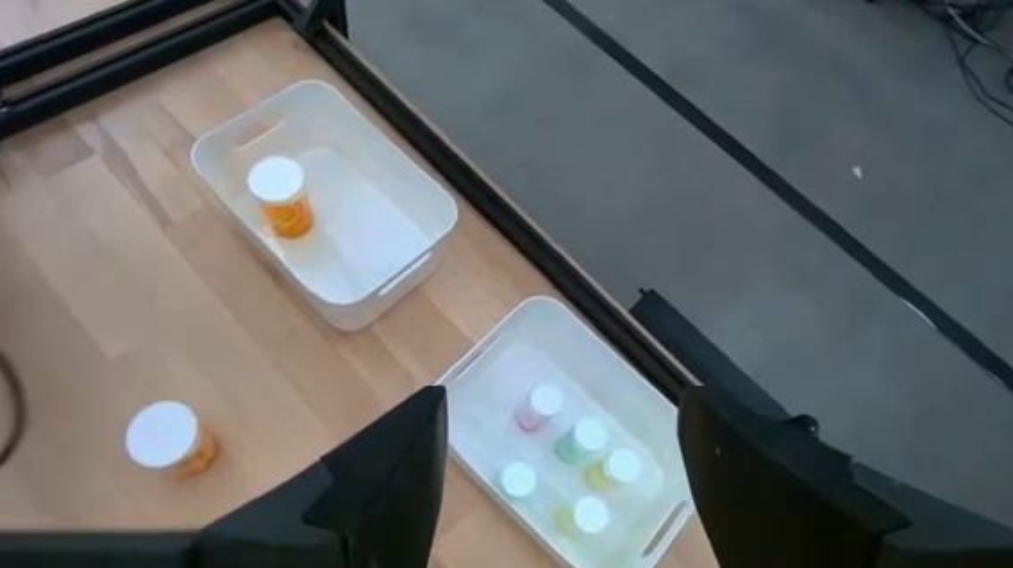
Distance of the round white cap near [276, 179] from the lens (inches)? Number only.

19

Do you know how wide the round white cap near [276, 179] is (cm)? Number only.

4

